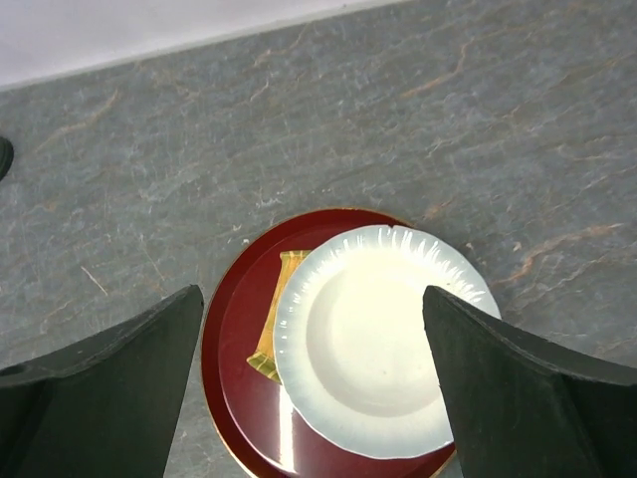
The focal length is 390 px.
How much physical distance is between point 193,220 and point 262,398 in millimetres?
251

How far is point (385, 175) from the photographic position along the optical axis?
476mm

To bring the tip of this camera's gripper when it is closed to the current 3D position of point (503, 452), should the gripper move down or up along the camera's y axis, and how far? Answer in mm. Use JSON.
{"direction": "down", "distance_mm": 27}

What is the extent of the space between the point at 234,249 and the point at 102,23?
1.543 feet

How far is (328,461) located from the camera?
382 millimetres

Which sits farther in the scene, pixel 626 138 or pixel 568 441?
pixel 626 138

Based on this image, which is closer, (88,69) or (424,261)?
(424,261)

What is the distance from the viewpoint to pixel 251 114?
563 mm

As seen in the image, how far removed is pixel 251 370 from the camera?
0.432 meters

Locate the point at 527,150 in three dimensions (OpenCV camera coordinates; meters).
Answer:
(0.240, -0.101, 0.440)

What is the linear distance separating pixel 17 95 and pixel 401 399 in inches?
33.57

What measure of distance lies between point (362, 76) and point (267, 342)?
1.224ft

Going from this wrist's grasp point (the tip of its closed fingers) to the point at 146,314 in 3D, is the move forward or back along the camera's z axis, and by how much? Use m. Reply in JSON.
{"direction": "back", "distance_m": 0.036}

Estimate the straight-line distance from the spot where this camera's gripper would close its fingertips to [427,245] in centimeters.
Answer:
24.5

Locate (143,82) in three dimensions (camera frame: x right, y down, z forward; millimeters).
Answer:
(-289, -263, 645)

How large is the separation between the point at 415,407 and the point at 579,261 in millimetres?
225

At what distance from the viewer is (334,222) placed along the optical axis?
45.9 cm

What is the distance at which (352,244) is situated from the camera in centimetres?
39.2

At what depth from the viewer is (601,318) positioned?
0.369 meters

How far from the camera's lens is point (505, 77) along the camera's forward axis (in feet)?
1.567

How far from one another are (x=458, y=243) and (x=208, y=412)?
0.338 metres

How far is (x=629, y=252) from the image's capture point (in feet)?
1.250

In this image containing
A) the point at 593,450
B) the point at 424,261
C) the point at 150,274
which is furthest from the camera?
the point at 150,274

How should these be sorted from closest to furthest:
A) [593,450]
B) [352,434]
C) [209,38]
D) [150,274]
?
[593,450] < [352,434] < [150,274] < [209,38]

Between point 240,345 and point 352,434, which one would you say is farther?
point 240,345

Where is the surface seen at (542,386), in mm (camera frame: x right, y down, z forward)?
(42, 27, 71)

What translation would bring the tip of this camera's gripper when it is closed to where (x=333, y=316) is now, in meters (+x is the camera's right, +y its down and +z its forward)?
(0.019, 0.056, 0.244)
